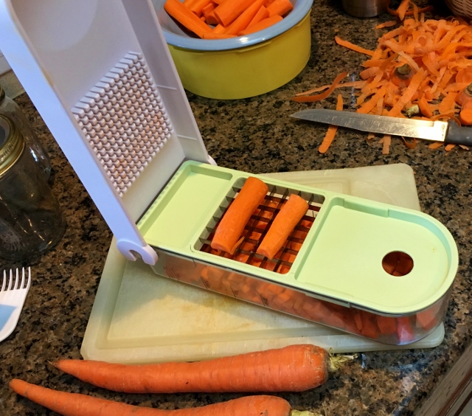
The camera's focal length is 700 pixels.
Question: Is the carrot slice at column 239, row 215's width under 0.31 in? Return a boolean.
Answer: false

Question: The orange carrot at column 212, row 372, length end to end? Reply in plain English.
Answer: Estimated 8.1 in.

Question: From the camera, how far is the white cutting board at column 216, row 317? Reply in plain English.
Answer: The white cutting board at column 216, row 317 sits about 22.8 in away.

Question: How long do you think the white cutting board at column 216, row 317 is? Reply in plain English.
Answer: About 11.9 in, I think.

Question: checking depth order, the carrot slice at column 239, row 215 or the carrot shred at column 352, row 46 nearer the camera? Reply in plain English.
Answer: The carrot slice, it seems.

